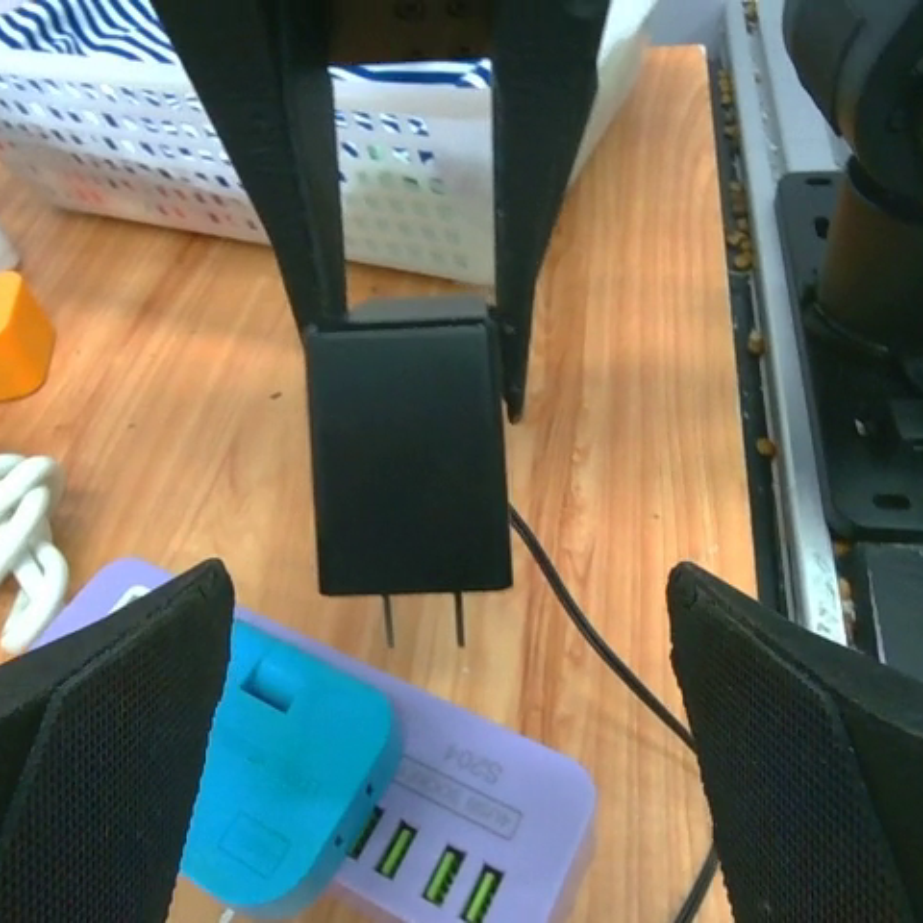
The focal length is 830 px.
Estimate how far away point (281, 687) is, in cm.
19.9
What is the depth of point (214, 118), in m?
0.127
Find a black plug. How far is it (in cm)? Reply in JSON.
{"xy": [404, 393], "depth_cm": 12.6}
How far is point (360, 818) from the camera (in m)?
0.185
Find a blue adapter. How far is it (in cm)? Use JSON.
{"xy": [302, 758], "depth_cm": 18.5}
